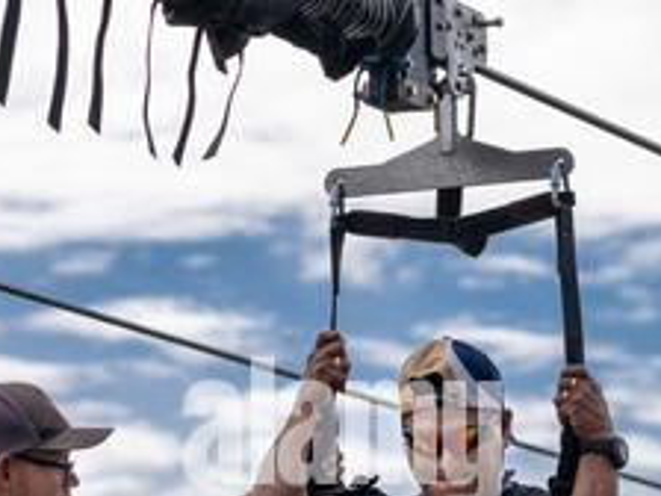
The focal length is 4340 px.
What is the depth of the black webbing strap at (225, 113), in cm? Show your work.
Edges: (245, 56), (208, 161)
Actual size ≈ 27.1 cm
Size in the image = sqrt((245 - 208)^2 + (161 - 56)^2) = 111 px
Distance = focal length * actual size / size in the image = 4340 * 27.1 / 111 = 1059.6 cm
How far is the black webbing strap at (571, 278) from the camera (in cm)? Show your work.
Edges: (561, 191), (575, 366)
Actual size ≈ 39.5 cm
Size in the image = sqrt((575 - 561)^2 + (366 - 191)^2) = 176 px
Distance = focal length * actual size / size in the image = 4340 * 39.5 / 176 = 974.0 cm
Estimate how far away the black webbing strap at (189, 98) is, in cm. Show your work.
Edges: (201, 29), (178, 166)
Actual size ≈ 33.4 cm
Size in the image = sqrt((201 - 178)^2 + (166 - 29)^2) = 139 px
Distance = focal length * actual size / size in the image = 4340 * 33.4 / 139 = 1042.8 cm
